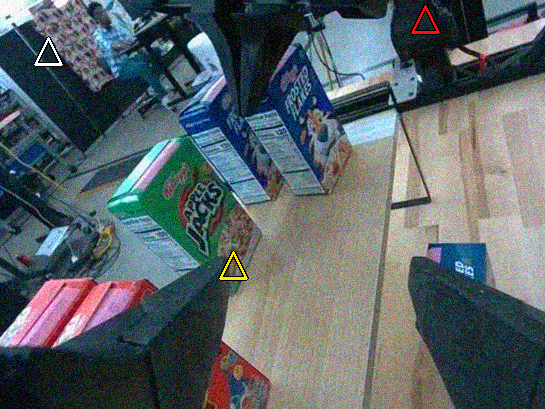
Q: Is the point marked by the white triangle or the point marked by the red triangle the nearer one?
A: point marked by the red triangle
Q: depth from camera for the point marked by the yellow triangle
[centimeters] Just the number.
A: 32.1
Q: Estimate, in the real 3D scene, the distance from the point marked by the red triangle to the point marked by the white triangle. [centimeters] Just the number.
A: 539.7
